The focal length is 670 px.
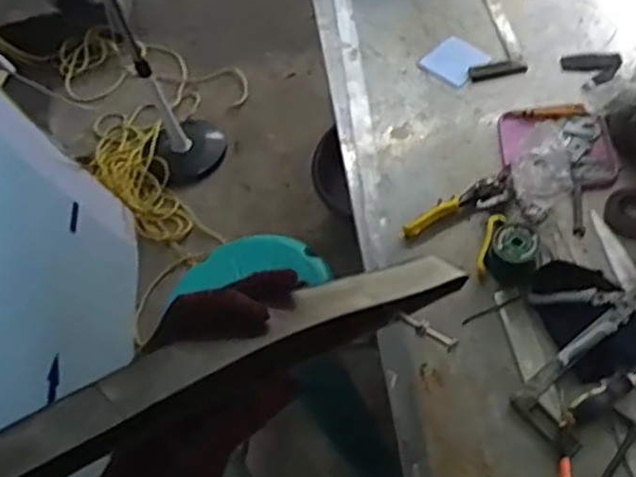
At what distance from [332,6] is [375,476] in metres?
1.010

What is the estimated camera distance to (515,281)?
983mm

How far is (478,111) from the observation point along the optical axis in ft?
3.956

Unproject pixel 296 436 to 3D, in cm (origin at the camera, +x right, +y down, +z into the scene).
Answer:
(-4.3, 44.7, 153.1)

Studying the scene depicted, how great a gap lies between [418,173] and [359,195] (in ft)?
0.365

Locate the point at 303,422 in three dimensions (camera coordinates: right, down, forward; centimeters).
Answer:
(-2.8, 41.5, 152.9)

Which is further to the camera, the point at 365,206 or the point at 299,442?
the point at 299,442

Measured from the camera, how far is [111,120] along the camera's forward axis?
8.399ft

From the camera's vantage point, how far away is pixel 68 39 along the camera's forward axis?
2.681m

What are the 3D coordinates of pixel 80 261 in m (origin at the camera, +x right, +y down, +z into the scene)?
(-0.590, 0.063, 1.883)

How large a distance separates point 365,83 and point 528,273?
52.4 centimetres

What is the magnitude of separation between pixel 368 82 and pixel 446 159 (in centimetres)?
24.1

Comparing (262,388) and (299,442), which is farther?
(299,442)

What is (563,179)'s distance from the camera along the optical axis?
3.417 ft

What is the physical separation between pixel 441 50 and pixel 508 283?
55.9cm

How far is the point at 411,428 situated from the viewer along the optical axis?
2.926 feet

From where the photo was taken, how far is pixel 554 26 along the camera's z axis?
4.240 feet

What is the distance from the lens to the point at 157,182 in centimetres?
232.6

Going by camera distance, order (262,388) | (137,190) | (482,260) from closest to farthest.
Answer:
(262,388), (482,260), (137,190)

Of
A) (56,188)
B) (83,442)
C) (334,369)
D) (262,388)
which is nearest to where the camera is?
(83,442)

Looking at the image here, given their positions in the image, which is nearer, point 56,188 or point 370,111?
point 370,111

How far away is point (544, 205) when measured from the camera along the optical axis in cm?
104.1

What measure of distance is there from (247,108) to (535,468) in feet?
6.287
